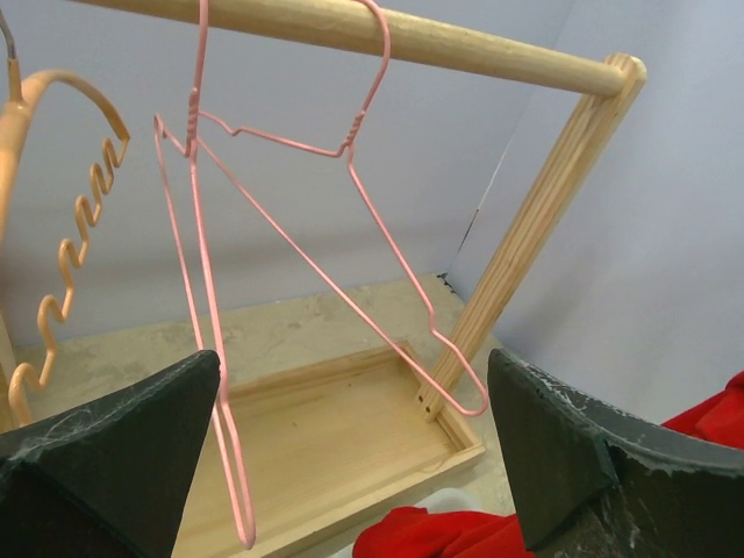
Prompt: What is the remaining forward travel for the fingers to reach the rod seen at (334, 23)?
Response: 20.4 cm

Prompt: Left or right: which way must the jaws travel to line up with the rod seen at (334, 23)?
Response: Left

